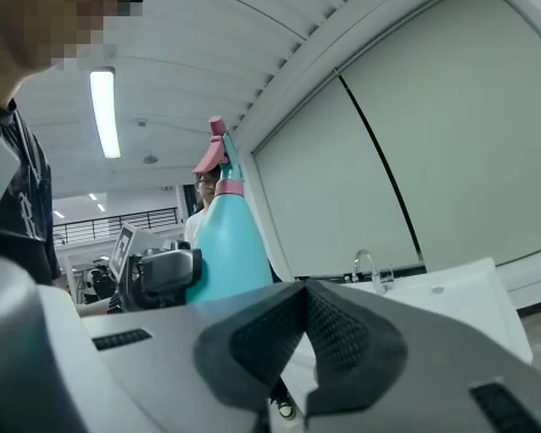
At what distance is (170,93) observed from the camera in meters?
1.525

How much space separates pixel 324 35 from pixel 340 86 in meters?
0.528

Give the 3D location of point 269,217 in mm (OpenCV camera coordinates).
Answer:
(-11, 19, 2684)

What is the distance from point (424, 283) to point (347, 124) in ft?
4.797

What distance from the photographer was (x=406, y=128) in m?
1.003

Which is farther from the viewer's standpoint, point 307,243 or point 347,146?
point 307,243

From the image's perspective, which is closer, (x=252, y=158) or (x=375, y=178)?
(x=375, y=178)

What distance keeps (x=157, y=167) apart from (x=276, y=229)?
7.797 feet

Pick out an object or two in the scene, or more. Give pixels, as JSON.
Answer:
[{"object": "spray bottle", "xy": [226, 235]}]

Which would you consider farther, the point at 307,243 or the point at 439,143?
the point at 307,243

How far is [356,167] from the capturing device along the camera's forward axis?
1.459 meters

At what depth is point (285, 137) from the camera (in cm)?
213.1

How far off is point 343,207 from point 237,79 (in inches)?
71.21

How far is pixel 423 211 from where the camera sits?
41.69 inches

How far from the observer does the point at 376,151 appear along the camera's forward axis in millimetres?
1269

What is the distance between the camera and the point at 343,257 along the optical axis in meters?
1.810

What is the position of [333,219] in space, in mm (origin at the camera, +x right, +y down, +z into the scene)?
(675, 47, 1805)

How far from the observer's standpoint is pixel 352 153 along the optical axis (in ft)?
4.793
